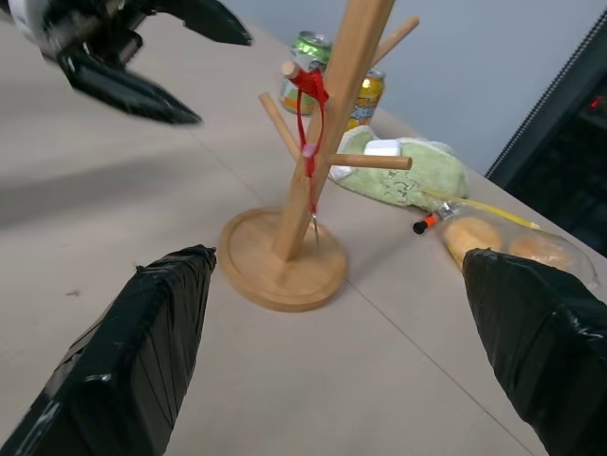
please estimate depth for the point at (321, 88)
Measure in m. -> 0.232 metres
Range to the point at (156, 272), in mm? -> 77 millimetres
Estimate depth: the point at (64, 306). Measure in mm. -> 269 millimetres
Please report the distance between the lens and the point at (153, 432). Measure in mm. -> 66 millimetres
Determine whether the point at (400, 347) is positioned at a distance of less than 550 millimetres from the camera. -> yes
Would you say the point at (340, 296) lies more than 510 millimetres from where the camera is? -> no
